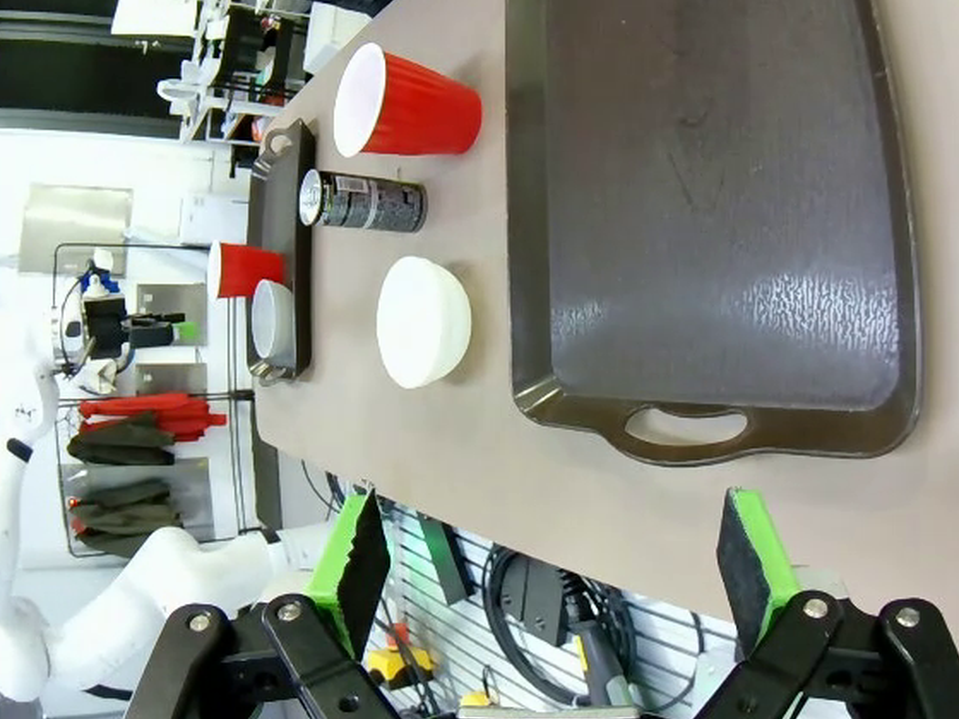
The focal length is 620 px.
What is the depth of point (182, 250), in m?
3.698
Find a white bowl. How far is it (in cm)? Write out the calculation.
Location: (423, 312)
Opposite edges: (423, 259), (423, 386)
Span in the image = 386 - 259 = 127 px
True span ≈ 10.5 cm
Distance from the camera = focal length × true span / span in the image = 620 × 10.5 / 127 = 51.3 cm
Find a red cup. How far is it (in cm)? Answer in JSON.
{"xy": [396, 106], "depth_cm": 46.0}
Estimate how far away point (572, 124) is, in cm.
43.3
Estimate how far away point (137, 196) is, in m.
3.460
